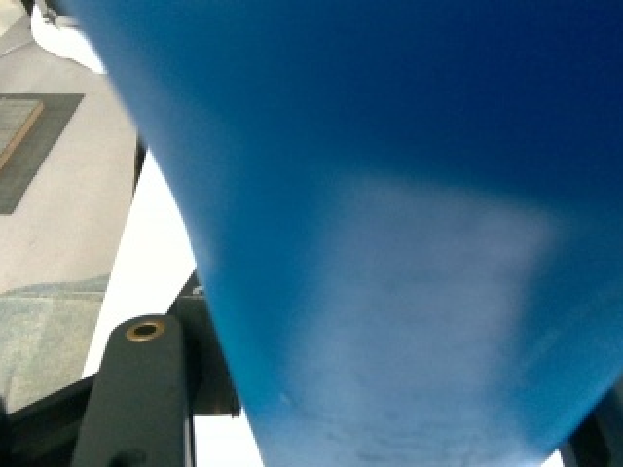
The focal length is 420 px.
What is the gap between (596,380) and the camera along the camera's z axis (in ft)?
0.20

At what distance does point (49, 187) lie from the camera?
1263 millimetres

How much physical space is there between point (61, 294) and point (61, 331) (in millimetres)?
38

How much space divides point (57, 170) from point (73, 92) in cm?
47.3

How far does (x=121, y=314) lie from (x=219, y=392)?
15.8 cm

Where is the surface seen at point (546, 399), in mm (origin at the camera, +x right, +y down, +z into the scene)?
(36, 25, 63)

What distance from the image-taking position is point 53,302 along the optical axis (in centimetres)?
33.8

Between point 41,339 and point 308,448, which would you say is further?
point 41,339

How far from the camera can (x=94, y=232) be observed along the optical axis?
3.766 ft

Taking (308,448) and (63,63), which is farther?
(63,63)

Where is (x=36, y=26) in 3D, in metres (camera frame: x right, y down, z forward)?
(-1.214, -0.914, 1.858)

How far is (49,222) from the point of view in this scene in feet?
3.83

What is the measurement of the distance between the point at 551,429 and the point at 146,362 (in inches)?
2.65

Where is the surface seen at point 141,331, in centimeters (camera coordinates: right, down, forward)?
(-3.1, 1.8, 7.8)

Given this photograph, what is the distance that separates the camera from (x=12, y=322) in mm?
321

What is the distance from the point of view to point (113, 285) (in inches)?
8.95

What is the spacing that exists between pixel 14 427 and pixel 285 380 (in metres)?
0.04

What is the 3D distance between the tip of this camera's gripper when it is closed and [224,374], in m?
0.05

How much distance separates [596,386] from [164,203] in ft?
0.82

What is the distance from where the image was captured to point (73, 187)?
4.146 feet

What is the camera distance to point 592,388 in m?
0.06

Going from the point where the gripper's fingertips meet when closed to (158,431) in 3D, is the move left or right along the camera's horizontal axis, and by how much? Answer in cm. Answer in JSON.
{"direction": "left", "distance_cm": 3.0}

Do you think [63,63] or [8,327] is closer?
[8,327]

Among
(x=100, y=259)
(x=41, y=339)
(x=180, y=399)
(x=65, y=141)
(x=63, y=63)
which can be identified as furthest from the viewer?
(x=63, y=63)

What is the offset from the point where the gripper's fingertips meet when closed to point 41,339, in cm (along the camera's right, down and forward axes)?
(-21.0, 7.3, 20.2)

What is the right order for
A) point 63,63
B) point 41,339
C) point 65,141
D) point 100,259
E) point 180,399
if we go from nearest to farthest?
point 180,399
point 41,339
point 100,259
point 65,141
point 63,63

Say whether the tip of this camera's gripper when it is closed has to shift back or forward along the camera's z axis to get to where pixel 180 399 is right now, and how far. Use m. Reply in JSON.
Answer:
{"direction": "back", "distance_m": 0.050}
